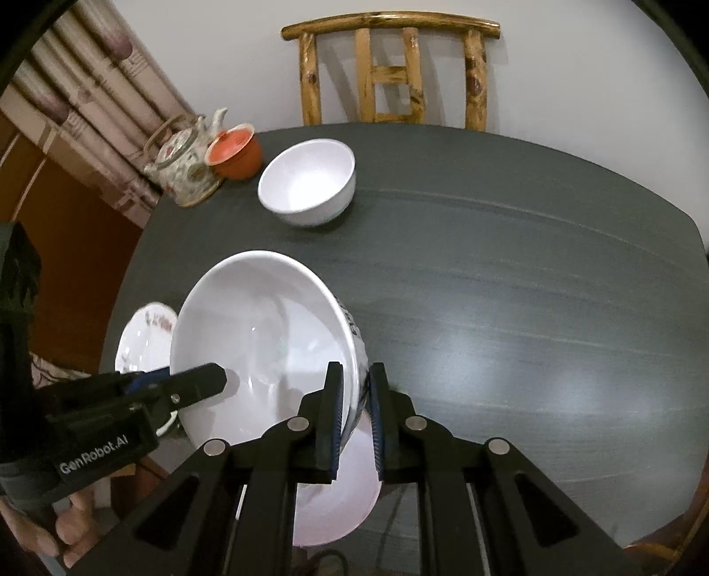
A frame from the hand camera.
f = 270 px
Input: Tell me the distance between the spot at pixel [413, 295] and the spot at pixel [366, 154].
(A) 0.14 m (B) 0.22 m (C) 0.09 m (D) 0.36 m
Output: (B) 0.22 m
Input: Tell me the distance from the viewpoint to the spot at pixel [563, 376].
(A) 0.33 m (B) 0.21 m
Output: (B) 0.21 m
Input: Depth of the spot at pixel [336, 105] minus depth of the spot at pixel [177, 455]?
(A) 0.15 m (B) 0.41 m (C) 0.21 m (D) 0.29 m
Output: (D) 0.29 m
Input: What's the difference between how far the spot at pixel [249, 122] is and how far the spot at pixel [366, 154] is from the camera?
(A) 0.32 m (B) 0.65 m
Output: (A) 0.32 m
Input: How far away does the spot at pixel [433, 233] sit from the point where this was shot?
(A) 0.29 m (B) 0.57 m
Output: (A) 0.29 m
Input: What's the camera's distance to the spot at pixel [413, 295]?
(A) 0.07 m (B) 0.14 m (C) 0.27 m (D) 0.53 m
Output: (C) 0.27 m
Input: How much is the distance from the spot at pixel [563, 376] to the spot at pixel [433, 233]?
(A) 0.22 m (B) 0.10 m
Output: (A) 0.22 m
